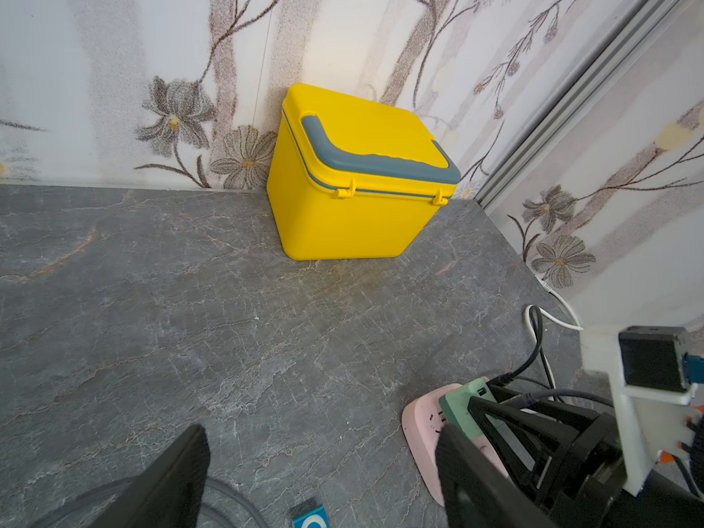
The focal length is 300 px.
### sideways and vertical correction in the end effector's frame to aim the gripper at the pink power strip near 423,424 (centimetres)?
10.6 centimeters to the right, 18.5 centimeters down

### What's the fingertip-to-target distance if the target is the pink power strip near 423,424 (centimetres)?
Approx. 25.9 centimeters

